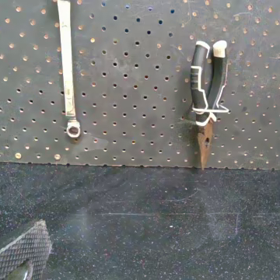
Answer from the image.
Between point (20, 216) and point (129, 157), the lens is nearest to point (20, 216).
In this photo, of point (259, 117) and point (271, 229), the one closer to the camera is point (271, 229).
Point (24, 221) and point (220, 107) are 26.9 cm apart.
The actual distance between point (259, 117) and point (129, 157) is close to 19.2 cm.
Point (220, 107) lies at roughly 32.9 cm from the camera.
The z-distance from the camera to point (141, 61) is 30.8 cm.
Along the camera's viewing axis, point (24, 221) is 28.2 cm out.
